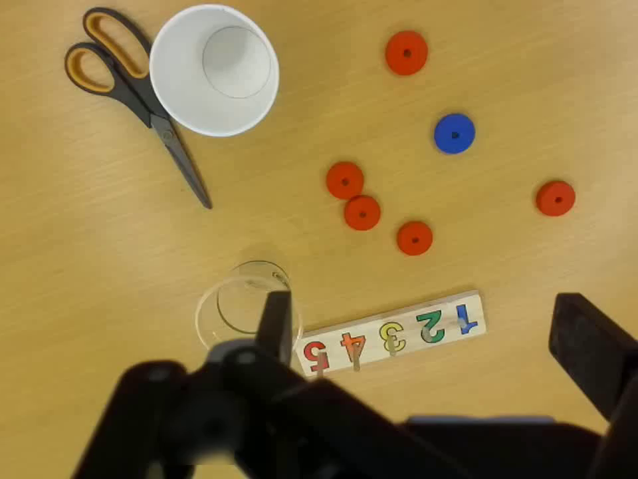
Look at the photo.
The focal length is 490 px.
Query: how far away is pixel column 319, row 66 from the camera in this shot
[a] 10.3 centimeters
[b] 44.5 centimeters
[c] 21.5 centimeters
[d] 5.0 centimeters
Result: b
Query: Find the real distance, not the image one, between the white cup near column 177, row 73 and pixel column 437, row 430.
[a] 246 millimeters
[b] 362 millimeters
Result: b
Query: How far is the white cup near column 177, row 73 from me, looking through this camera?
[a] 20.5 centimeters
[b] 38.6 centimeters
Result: b
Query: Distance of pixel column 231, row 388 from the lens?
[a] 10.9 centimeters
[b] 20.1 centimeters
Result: a
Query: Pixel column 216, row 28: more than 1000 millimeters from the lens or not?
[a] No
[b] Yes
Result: a
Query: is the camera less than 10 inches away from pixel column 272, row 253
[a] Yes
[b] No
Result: b
